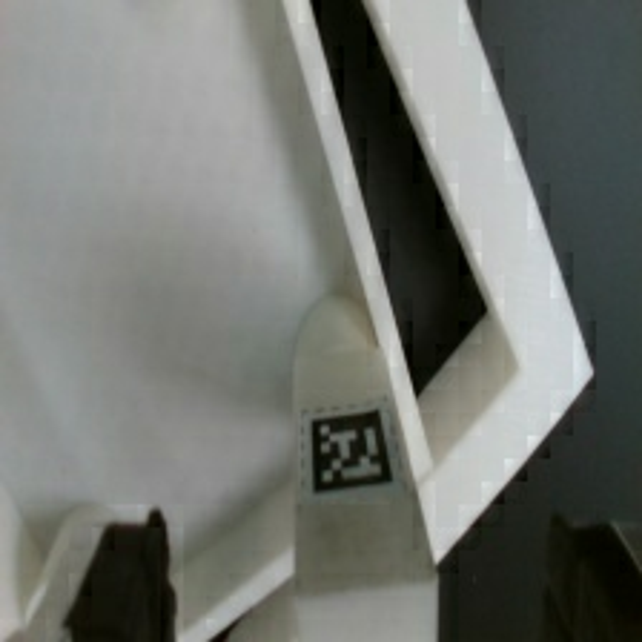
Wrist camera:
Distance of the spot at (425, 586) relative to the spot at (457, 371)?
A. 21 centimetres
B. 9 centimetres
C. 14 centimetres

B

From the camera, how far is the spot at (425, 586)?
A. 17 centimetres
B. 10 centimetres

B

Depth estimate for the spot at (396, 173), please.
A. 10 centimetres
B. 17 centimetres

B

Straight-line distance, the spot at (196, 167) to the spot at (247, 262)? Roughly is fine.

3 centimetres

